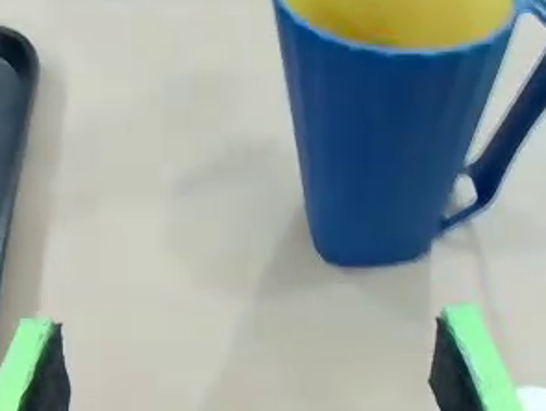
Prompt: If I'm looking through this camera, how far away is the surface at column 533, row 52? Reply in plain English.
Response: From the look of it, the surface at column 533, row 52 is 35.7 cm from the camera.

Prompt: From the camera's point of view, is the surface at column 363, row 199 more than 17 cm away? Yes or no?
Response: Yes

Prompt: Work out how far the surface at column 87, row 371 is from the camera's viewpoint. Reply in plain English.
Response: The camera is separated from the surface at column 87, row 371 by 24.2 cm.

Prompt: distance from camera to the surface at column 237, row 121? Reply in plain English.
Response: In camera coordinates, the surface at column 237, row 121 has a depth of 32.6 cm.

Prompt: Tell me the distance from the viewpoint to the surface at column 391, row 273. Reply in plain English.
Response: The distance from the camera to the surface at column 391, row 273 is 26.9 cm.

